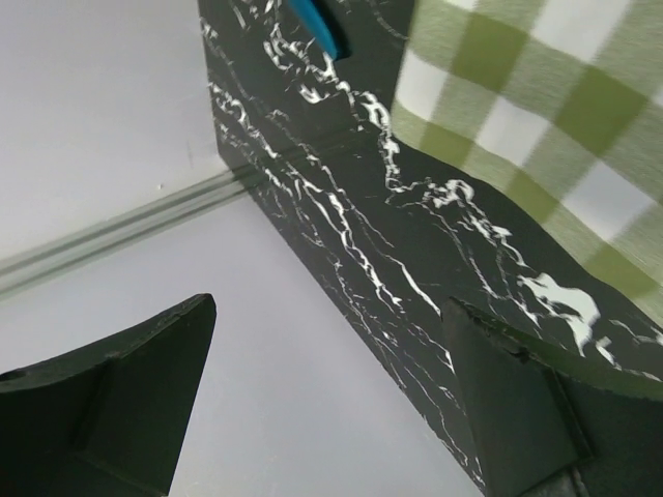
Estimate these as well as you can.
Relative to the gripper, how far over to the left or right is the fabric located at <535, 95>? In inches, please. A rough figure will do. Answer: The left/right gap between the gripper fingers and the fabric located at <535, 95> measures 3in right.
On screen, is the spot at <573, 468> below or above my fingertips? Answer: In the frame, the spot at <573, 468> is below the fingertips.
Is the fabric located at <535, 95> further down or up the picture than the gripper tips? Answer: In the picture, the fabric located at <535, 95> appears further up.
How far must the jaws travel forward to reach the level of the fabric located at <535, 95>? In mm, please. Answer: The fingertips would come level with the fabric located at <535, 95> after a forward move of 68mm.
